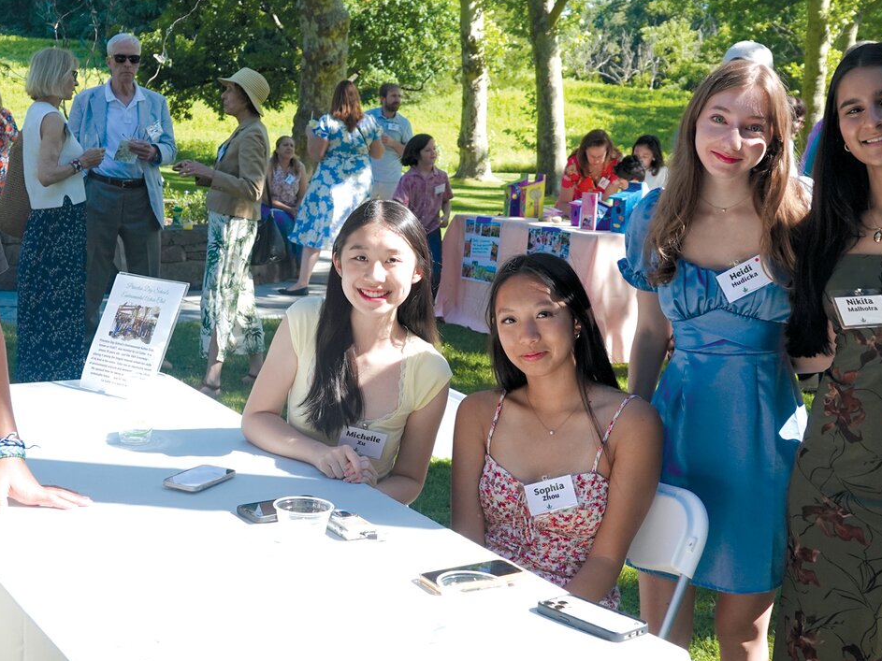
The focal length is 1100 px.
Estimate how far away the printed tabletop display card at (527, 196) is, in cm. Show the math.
Endpoints: (529, 174), (529, 217)
Physical span ≈ 30.7 cm
Apparent span = 217 − 174 = 43 px
Distance = focal length × physical span ÷ apparent span = 1100 × 30.7 ÷ 43 = 785.3 cm
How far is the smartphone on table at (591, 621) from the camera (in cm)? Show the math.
Endpoints: (542, 600), (642, 635)
Physical span ≈ 15.0 cm
Apparent span = √((642 − 542)² + (635 − 600)²) = 106 px
Distance = focal length × physical span ÷ apparent span = 1100 × 15.0 ÷ 106 = 155.7 cm
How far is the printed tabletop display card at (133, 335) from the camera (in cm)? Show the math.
Endpoints: (154, 278), (113, 396)
Physical span ≈ 33.2 cm
Apparent span = √((154 − 113)² + (396 − 278)²) = 125 px
Distance = focal length × physical span ÷ apparent span = 1100 × 33.2 ÷ 125 = 292.2 cm
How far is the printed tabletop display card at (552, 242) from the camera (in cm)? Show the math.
Endpoints: (527, 242), (570, 242)
Physical span ≈ 27.5 cm
Apparent span = 570 − 527 = 43 px
Distance = focal length × physical span ÷ apparent span = 1100 × 27.5 ÷ 43 = 703.5 cm
